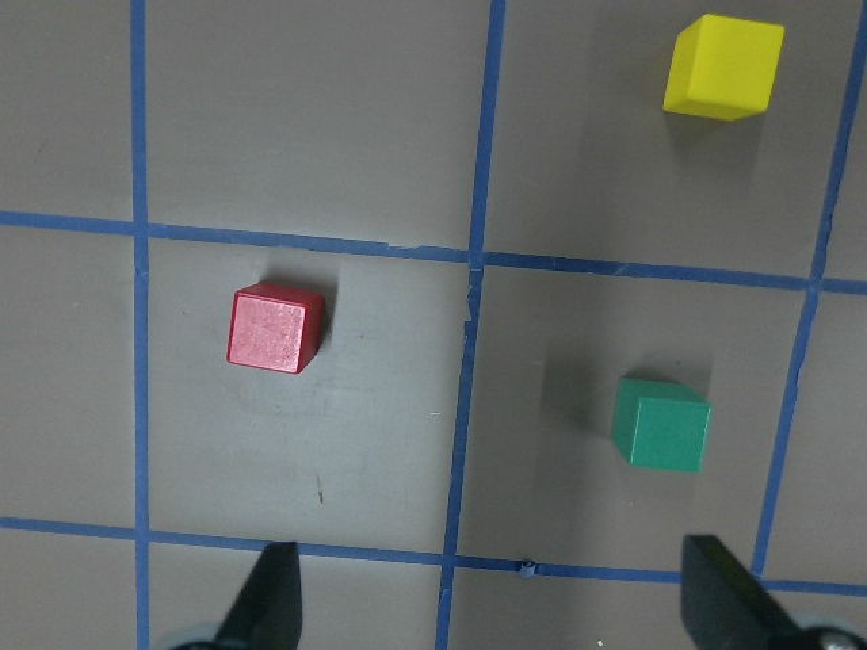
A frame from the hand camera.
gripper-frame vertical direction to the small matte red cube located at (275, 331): up
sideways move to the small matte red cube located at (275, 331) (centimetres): left by 11.9
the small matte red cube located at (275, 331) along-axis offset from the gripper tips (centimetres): 24.9
